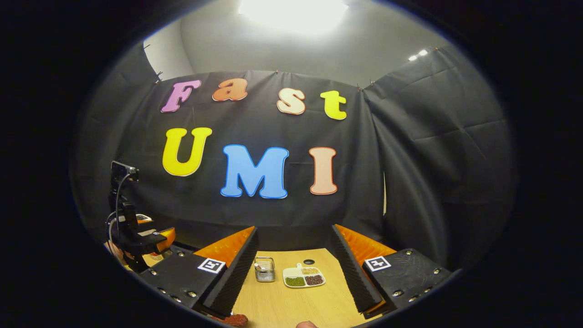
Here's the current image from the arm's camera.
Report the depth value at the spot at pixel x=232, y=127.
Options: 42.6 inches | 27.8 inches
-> 27.8 inches
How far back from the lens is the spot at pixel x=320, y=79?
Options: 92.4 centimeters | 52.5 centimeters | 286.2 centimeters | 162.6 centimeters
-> 92.4 centimeters
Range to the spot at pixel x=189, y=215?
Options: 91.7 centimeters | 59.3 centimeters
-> 59.3 centimeters
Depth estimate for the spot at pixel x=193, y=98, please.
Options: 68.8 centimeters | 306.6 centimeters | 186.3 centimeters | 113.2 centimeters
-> 68.8 centimeters
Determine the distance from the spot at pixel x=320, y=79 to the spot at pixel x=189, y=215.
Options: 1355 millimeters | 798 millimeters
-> 1355 millimeters
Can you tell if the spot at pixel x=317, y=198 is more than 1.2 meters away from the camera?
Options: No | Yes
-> No
